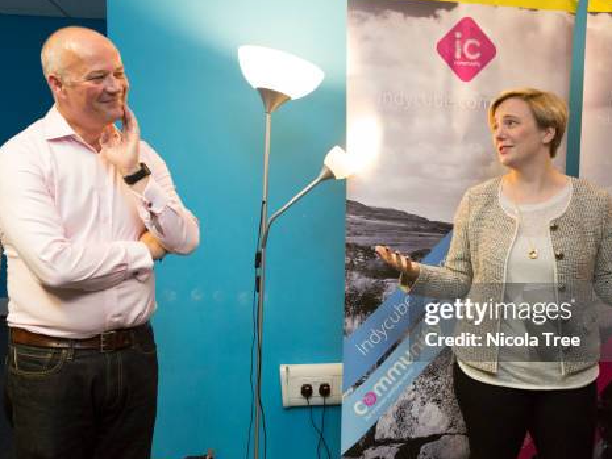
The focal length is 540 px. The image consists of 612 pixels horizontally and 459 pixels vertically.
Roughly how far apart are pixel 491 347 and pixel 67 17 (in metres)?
5.05

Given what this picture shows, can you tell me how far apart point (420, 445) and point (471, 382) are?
1.89 ft

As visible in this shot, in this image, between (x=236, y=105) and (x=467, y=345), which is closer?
(x=467, y=345)

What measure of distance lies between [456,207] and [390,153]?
333 millimetres

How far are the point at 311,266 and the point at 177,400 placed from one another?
81 cm

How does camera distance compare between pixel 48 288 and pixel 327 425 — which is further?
pixel 327 425

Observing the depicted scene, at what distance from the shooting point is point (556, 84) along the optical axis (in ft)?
6.68

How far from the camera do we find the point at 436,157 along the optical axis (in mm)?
2014

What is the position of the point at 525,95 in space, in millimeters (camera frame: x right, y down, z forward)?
(703, -429, 1693)

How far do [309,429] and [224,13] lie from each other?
1.83 meters

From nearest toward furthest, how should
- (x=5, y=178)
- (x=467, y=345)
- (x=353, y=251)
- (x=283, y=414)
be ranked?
(x=5, y=178) < (x=467, y=345) < (x=353, y=251) < (x=283, y=414)

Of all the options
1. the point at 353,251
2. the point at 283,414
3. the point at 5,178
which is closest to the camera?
the point at 5,178

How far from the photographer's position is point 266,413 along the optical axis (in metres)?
2.40

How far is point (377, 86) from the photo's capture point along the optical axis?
197cm

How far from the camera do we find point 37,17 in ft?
16.7

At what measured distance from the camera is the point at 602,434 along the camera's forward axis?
2138 mm

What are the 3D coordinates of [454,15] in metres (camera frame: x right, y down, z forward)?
(0.55, -0.79, 1.96)

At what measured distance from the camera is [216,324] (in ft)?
7.72

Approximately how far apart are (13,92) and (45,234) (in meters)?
4.53

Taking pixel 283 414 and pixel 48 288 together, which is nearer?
pixel 48 288

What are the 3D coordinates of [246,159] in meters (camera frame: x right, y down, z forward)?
(-0.25, -0.30, 2.31)

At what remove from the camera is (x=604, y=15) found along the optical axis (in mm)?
2013

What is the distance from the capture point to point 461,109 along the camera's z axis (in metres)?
2.01
